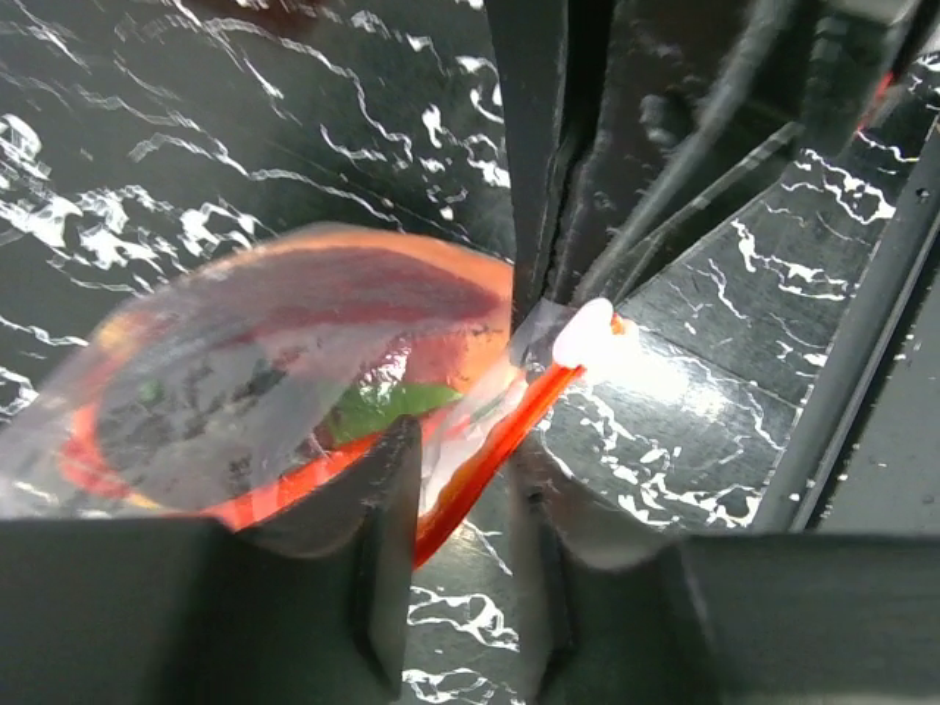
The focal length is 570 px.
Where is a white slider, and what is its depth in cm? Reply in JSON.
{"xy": [585, 334], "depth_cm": 11.2}
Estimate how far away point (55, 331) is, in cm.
33.0
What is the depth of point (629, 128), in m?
0.090
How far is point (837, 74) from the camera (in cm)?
9.9
